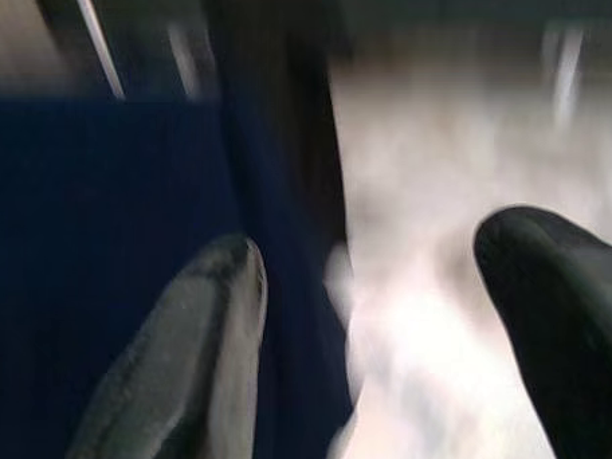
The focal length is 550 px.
Q1. Say the depth of pixel (112,385). Give it in cm. Format: JSON
A1. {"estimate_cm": 6}

Q2. Report the depth value at pixel (588,348). Give it in cm. Format: JSON
A2. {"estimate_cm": 6}

Q3. Does pixel (201,379) fall at a range of less than 2 cm from the camera? Format: JSON
A3. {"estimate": false}

Q4. Find out if pixel (114,391) is farther than 10 cm from the camera
Format: JSON
A4. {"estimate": false}

Q5. distance camera pixel (600,388)
Give it in cm. Format: JSON
A5. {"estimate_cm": 6}

Q6. Need depth of pixel (544,270) from the camera. Give it in cm. Format: JSON
A6. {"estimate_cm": 8}

